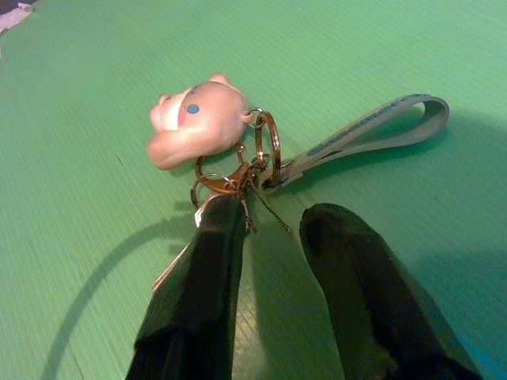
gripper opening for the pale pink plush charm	2.4 centimeters
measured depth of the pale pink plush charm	11.4 centimeters
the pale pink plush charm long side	3.9 centimeters
